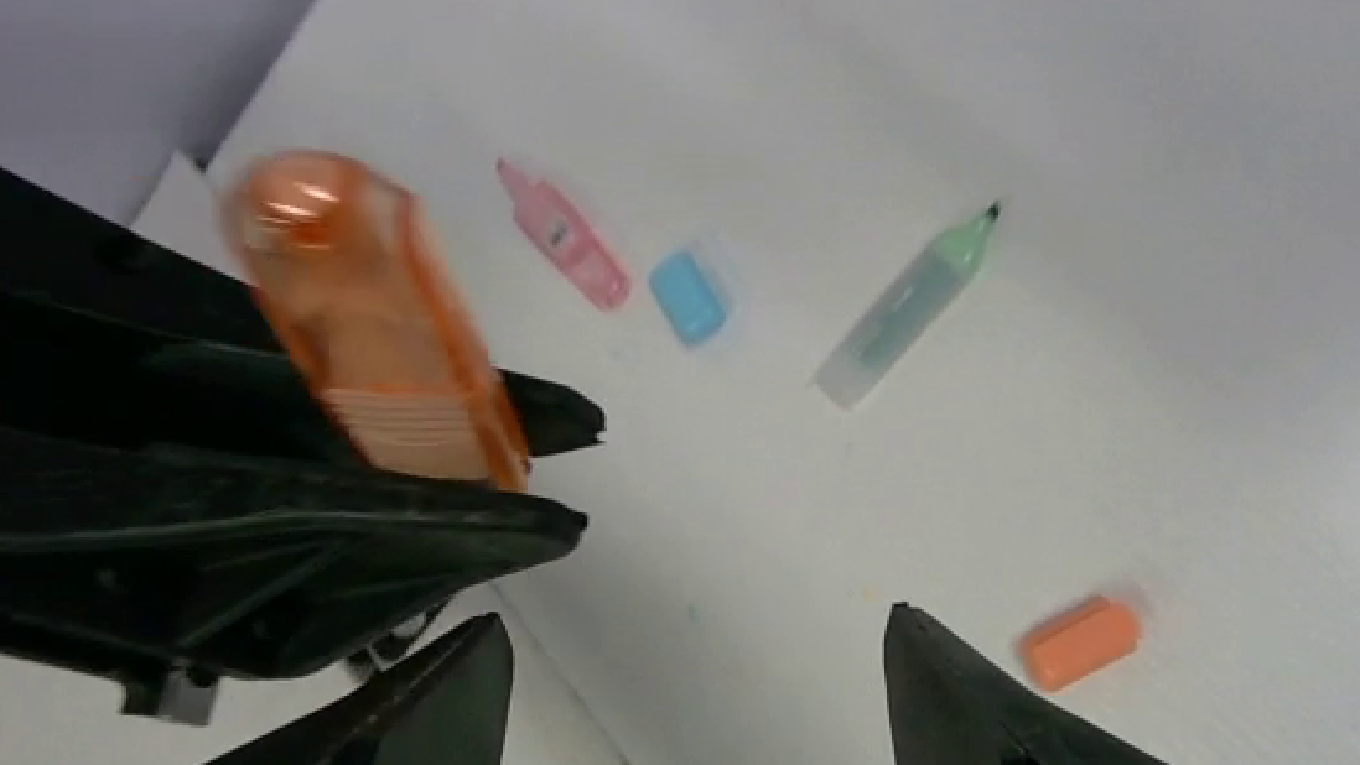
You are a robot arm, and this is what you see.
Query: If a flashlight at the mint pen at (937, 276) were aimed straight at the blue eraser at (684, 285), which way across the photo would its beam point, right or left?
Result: left
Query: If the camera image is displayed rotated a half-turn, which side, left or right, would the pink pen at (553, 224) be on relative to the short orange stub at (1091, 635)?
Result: right
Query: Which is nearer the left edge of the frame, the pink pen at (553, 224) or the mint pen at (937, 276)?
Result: the pink pen
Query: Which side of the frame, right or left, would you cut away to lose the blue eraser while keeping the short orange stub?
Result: left
